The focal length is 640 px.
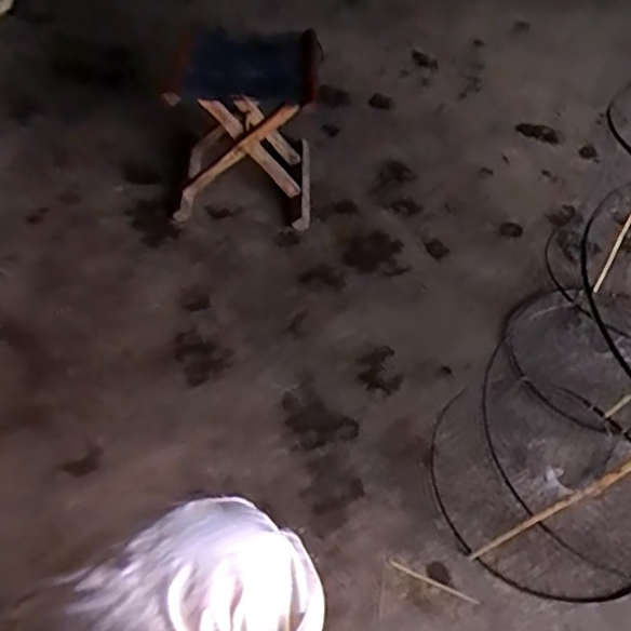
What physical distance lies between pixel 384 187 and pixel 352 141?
0.185 m

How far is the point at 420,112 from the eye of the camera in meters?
1.612

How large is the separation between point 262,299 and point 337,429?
28.8cm

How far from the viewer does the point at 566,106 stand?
5.409 ft

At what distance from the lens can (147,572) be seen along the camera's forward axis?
34.8 cm

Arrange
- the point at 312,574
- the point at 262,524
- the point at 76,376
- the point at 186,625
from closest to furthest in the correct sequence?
the point at 186,625 < the point at 262,524 < the point at 312,574 < the point at 76,376

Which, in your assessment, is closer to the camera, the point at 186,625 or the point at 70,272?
the point at 186,625

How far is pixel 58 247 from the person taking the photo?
110.7 centimetres

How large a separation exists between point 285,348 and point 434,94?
99.6 centimetres

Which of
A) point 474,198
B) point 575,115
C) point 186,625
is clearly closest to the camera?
point 186,625

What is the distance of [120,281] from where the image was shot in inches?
43.59

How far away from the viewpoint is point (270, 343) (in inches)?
41.37

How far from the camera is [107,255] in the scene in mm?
1165

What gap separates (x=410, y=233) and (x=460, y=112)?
552mm

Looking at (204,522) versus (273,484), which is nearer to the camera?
(204,522)

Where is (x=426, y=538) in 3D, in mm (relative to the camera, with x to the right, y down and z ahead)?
(147, 295, 854)

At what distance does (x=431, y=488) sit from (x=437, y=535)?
6.5 centimetres

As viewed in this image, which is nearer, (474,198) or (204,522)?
(204,522)

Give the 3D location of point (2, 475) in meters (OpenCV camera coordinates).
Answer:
(-0.409, 0.210, 0.844)

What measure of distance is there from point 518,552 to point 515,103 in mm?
1332

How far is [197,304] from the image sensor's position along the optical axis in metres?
1.103

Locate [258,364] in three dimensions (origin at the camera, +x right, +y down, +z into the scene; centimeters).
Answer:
(-9.0, 7.8, 102.4)

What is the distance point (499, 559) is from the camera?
82.6 centimetres
